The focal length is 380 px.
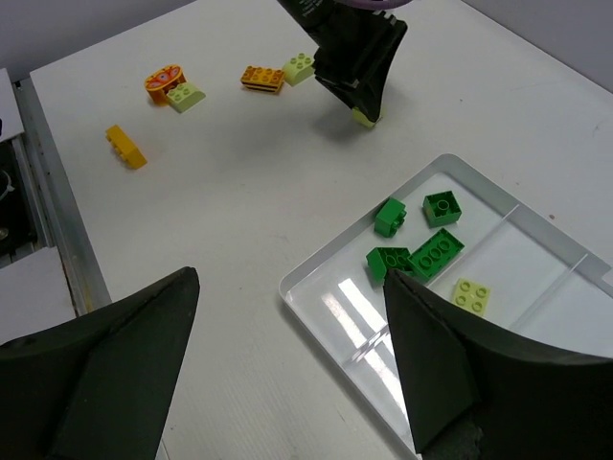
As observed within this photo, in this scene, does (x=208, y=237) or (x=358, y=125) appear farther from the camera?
(x=358, y=125)

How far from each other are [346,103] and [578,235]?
12.74 inches

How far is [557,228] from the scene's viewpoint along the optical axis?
38.5cm

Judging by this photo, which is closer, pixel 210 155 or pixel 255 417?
pixel 255 417

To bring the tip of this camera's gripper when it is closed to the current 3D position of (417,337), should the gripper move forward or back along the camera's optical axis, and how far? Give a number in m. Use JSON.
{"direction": "back", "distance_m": 0.043}

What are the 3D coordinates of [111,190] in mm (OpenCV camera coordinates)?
(-268, -62, 512)

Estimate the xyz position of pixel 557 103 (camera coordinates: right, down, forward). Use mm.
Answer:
(348, -182, 513)

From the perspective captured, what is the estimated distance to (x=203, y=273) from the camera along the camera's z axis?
1.435 ft

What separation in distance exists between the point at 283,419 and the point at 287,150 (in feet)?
1.091

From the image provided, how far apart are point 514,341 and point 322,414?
0.313 m

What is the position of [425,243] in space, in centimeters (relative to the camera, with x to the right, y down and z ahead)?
(13.0, 0.9, 41.0)

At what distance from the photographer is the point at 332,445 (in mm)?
341

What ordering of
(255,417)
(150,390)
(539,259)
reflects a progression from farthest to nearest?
(539,259) → (255,417) → (150,390)

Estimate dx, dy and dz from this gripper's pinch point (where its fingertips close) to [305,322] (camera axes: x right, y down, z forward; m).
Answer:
(0.005, 0.071, 0.229)

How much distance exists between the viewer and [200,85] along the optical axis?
600 mm

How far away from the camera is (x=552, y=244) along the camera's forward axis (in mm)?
404

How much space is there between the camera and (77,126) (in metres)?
0.582

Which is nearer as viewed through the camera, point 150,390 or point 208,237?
point 150,390

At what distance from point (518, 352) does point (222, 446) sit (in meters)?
0.350

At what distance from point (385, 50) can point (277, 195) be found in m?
0.213

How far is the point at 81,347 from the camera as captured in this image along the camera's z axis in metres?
0.073

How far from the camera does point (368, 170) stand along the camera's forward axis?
488 mm

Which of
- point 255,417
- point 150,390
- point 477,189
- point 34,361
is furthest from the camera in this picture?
point 477,189

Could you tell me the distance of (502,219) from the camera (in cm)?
41.2

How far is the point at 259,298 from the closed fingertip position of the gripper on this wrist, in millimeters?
276

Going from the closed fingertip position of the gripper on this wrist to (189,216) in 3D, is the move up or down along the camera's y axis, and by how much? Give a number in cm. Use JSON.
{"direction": "up", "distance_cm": 4.2}

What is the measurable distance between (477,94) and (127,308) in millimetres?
570
